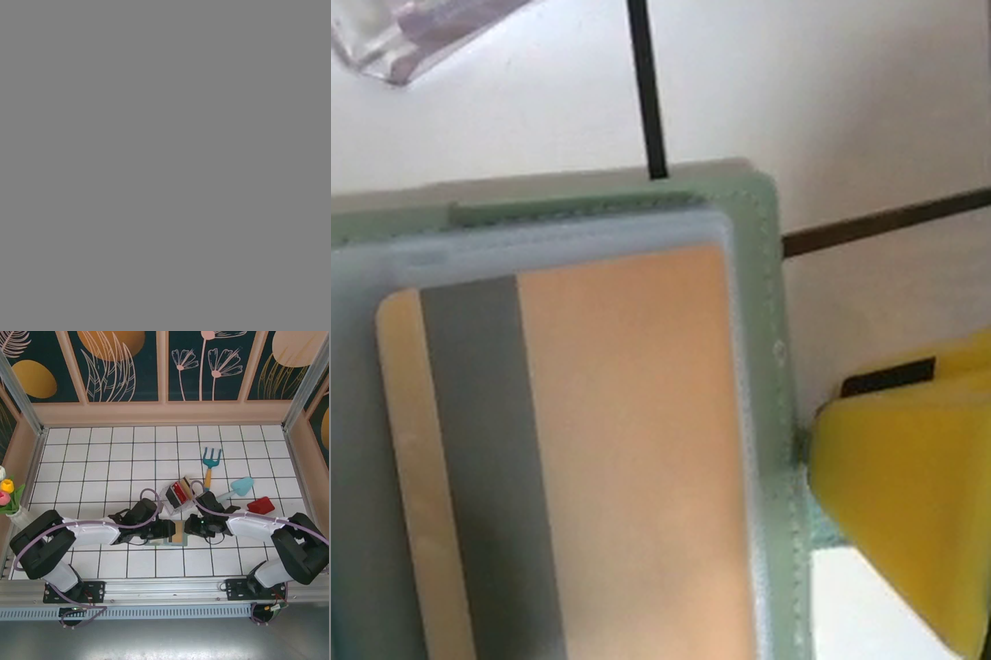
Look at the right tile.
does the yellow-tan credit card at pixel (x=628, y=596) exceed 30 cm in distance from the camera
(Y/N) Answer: N
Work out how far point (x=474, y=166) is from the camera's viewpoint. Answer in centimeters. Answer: It's 11.1 cm away.
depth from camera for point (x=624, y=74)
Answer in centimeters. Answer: Maybe 12.8 cm.
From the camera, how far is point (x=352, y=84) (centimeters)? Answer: Looks like 10.0 cm.
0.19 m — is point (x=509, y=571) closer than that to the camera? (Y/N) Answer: Y
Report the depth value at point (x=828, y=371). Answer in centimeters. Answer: About 16.3 cm from the camera.
